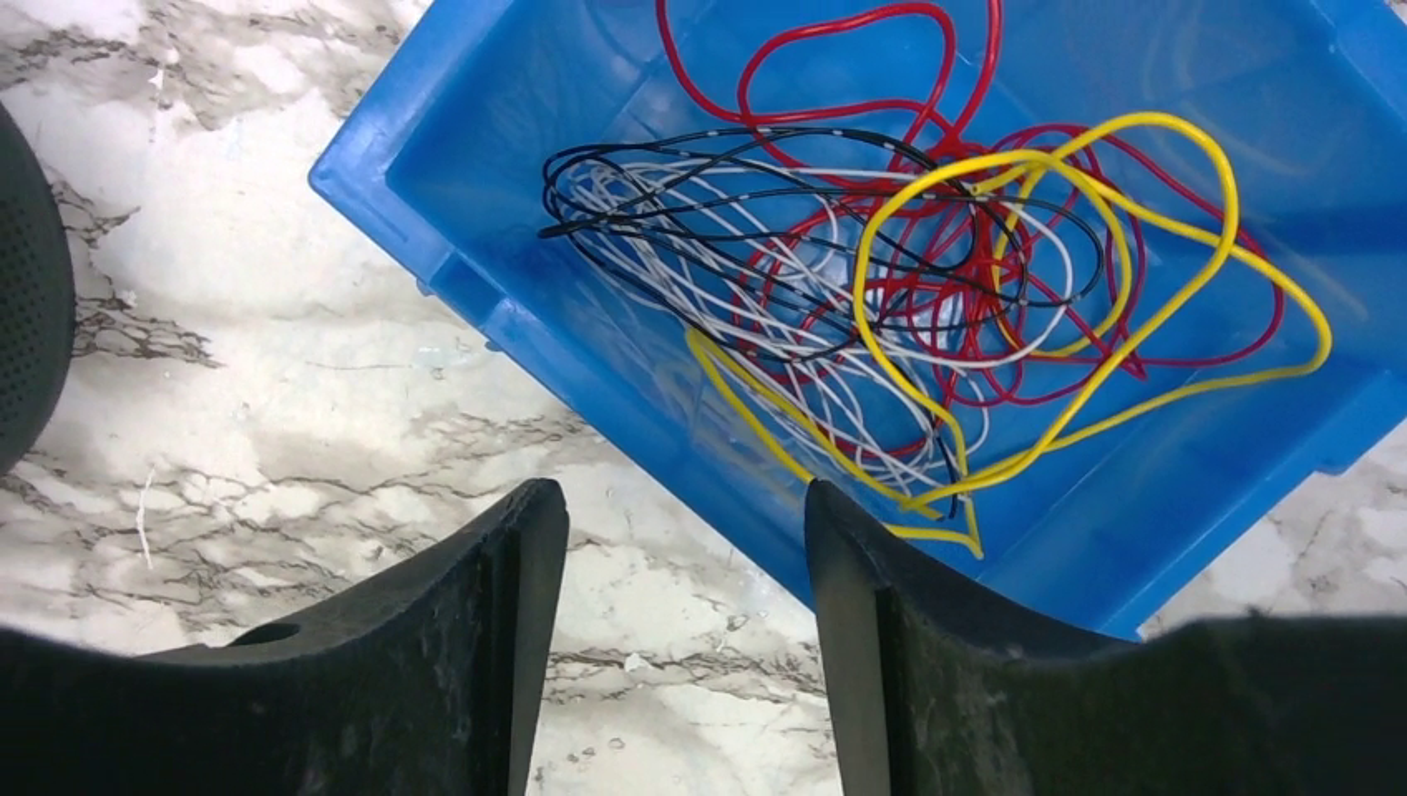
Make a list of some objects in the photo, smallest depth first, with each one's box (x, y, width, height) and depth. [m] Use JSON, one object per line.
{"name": "blue plastic bin", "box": [312, 0, 1095, 635], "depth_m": 0.148}
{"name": "black cable", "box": [539, 128, 568, 237], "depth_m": 0.214}
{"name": "white cable", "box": [566, 158, 508, 336], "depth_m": 0.217}
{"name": "red cable", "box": [655, 0, 629, 408], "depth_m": 0.229}

